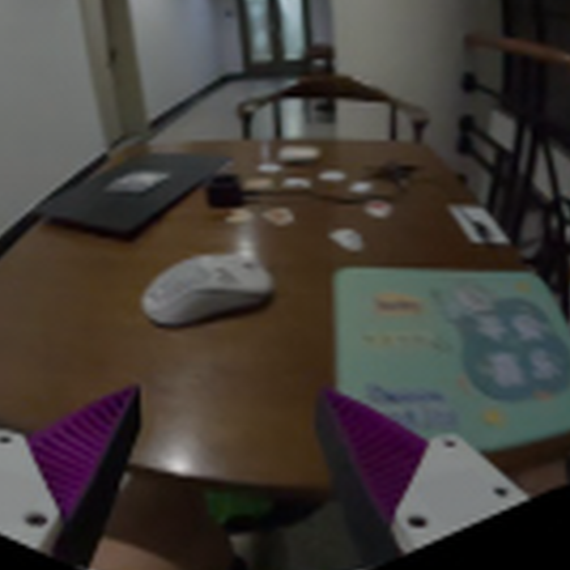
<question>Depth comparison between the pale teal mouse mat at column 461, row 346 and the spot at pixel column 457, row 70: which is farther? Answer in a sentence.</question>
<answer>The spot at pixel column 457, row 70 lies farther out.</answer>
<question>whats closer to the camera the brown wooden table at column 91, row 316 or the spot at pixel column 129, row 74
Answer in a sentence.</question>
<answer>I'd say the brown wooden table at column 91, row 316.</answer>
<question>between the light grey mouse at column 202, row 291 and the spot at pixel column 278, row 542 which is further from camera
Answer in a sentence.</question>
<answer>The spot at pixel column 278, row 542 is further.</answer>
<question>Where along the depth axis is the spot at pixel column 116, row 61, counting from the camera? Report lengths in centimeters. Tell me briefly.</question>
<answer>323.4 centimeters, roughly.</answer>
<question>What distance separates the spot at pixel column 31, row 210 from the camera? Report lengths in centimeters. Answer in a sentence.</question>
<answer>I'd estimate 197.5 centimeters.</answer>
